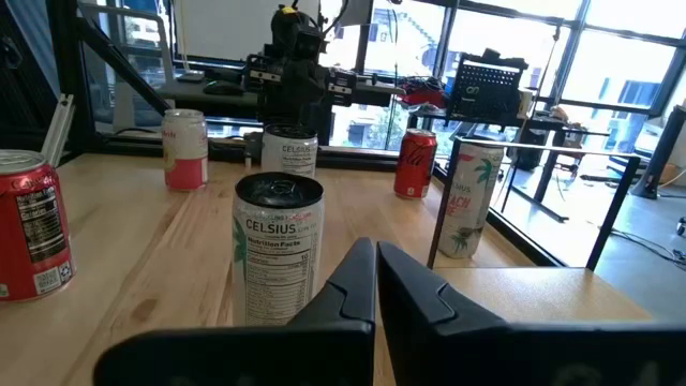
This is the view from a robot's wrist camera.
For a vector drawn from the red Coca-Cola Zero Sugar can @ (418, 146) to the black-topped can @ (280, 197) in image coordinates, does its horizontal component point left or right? left
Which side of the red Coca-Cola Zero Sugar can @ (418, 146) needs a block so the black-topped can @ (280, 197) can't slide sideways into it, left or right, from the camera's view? left
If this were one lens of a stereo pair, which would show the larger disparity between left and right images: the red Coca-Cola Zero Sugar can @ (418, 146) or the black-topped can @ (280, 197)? the black-topped can
